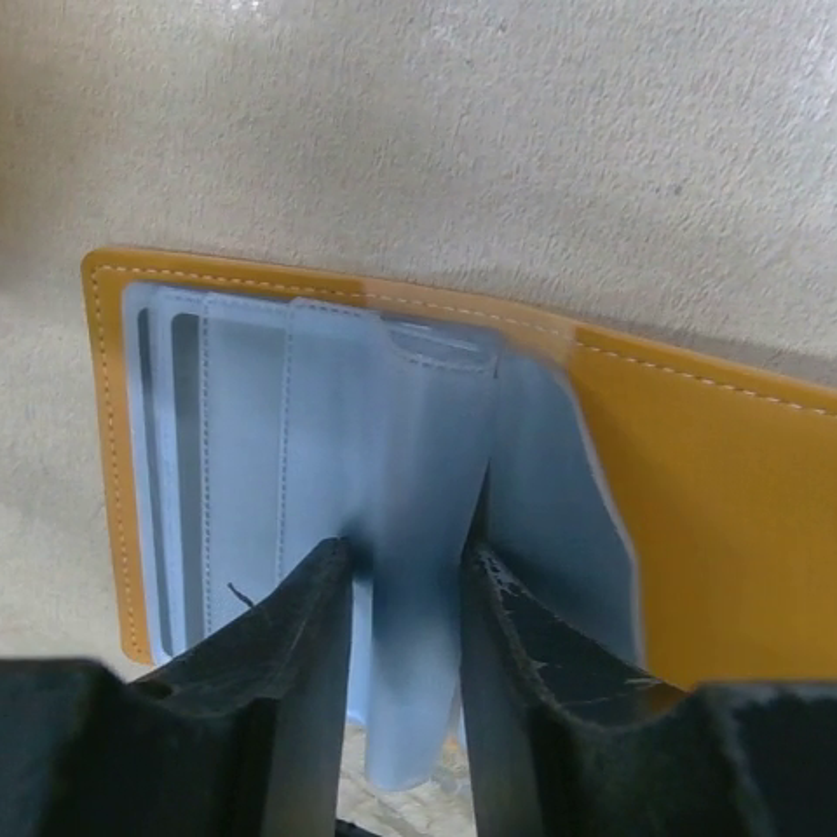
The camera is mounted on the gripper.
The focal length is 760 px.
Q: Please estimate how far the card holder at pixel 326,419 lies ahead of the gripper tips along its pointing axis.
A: about 1.6 cm
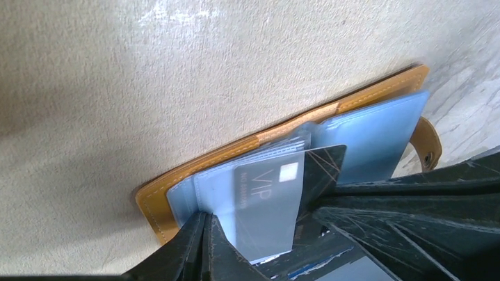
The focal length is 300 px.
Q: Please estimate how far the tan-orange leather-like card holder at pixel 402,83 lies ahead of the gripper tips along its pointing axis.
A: about 5.3 cm
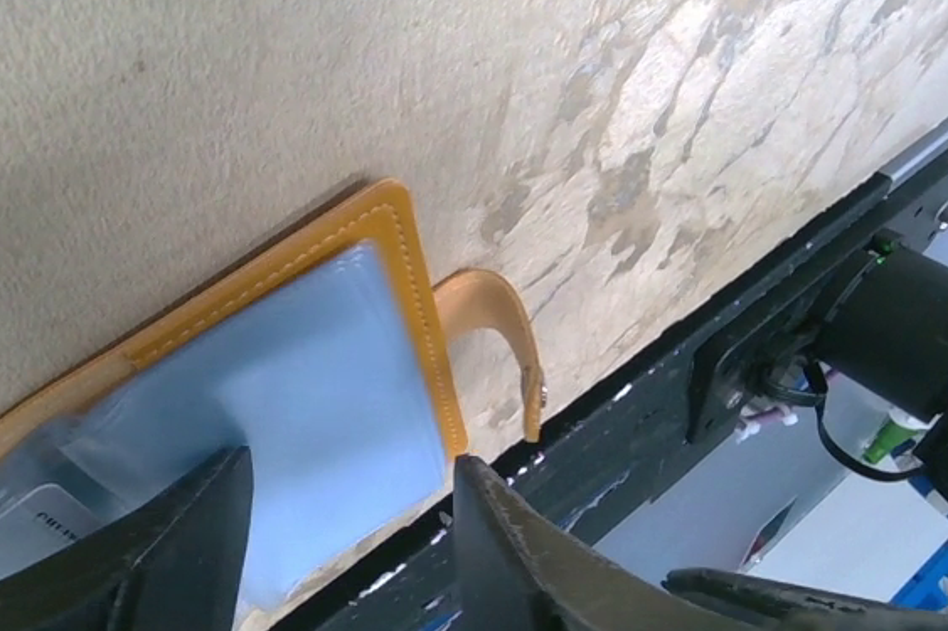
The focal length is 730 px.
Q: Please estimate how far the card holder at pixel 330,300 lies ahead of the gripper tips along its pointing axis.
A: about 1.7 cm
